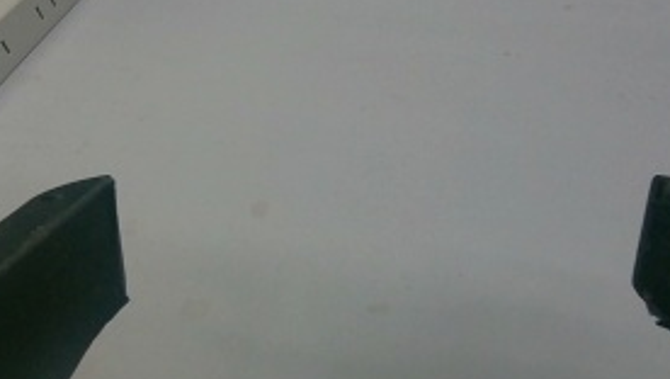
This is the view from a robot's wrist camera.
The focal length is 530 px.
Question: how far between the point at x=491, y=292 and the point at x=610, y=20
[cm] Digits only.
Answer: 16.8

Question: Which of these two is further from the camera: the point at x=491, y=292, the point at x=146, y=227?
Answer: point at x=146, y=227

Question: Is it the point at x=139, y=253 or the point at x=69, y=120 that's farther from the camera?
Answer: point at x=69, y=120

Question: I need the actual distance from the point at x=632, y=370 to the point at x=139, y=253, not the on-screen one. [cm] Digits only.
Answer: 15.8

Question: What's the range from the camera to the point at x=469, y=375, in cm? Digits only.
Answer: 15.0

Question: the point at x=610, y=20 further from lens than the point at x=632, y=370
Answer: Yes.

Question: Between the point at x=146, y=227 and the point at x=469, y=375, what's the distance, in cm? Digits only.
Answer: 12.2

